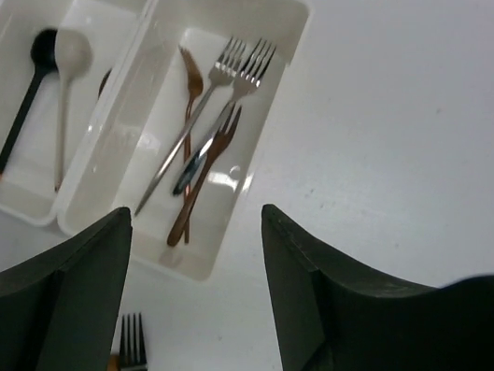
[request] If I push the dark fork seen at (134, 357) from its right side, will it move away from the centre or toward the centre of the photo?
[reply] Away from the centre
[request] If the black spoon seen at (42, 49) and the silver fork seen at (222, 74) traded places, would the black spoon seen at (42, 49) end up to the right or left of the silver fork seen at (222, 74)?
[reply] Right
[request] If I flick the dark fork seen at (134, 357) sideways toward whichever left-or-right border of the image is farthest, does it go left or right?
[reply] Right
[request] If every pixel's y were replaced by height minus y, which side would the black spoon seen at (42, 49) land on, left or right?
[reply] Left
